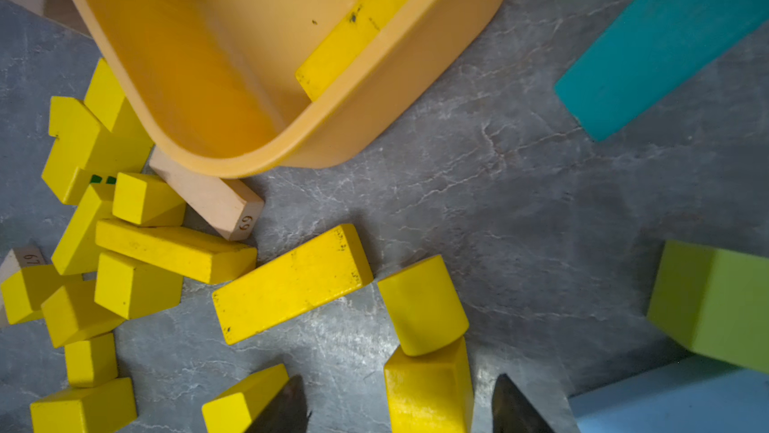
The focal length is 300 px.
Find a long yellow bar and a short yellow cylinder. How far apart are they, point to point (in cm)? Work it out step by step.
Long yellow bar: at (292, 282), depth ~ 15.1 cm
Short yellow cylinder: at (422, 306), depth ~ 11.8 cm
Difference across the image ~ 6.2 cm
Depth difference = 15.1 - 11.8 = 3.3 cm
Total distance = sqrt(difference across the image**2 + depth difference**2) = sqrt(6.2**2 + 3.3**2) = 7.0 cm
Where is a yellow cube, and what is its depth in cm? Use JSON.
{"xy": [429, 399], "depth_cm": 11.5}
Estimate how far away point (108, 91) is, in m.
0.170
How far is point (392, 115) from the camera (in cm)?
13.2
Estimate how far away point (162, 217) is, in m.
0.180
